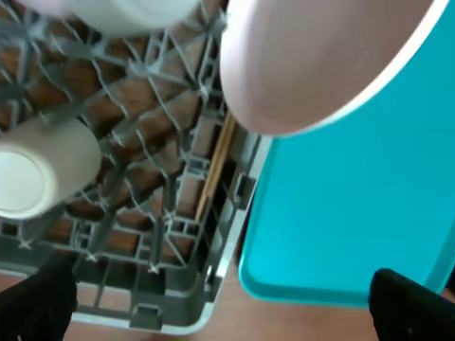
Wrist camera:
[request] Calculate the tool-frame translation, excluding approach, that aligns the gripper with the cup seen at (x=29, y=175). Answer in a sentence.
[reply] In the gripper's frame, pointing the fingers straight at the cup seen at (x=29, y=175) calls for a shift of 5.1 inches to the left and 0.8 inches down.
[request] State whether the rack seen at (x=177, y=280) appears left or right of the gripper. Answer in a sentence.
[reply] To reach the rack seen at (x=177, y=280), the hand has to go left.
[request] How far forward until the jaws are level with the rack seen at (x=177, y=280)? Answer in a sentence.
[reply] For the fingertips to be even with the rack seen at (x=177, y=280), the arm must advance 7.2 inches.
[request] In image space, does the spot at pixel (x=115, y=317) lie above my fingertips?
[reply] No.
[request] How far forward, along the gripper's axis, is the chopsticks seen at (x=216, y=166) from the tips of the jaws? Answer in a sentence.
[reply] Moving straight along its axis, the tool tip reaches the level of the chopsticks seen at (x=216, y=166) after 8.6 inches.
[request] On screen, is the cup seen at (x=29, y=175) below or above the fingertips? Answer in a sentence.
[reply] The cup seen at (x=29, y=175) appears above the fingertips in the photo.
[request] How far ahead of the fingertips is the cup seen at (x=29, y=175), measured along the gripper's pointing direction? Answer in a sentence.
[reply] In the pointing direction, the distance still to close between the jaws and the cup seen at (x=29, y=175) is 4.4 inches.
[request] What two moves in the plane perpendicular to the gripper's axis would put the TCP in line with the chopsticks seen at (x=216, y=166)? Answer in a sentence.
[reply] The sideways and vertical offset from the gripper's axis to the chopsticks seen at (x=216, y=166) is 0.3 inches to the left and 2.5 inches down.
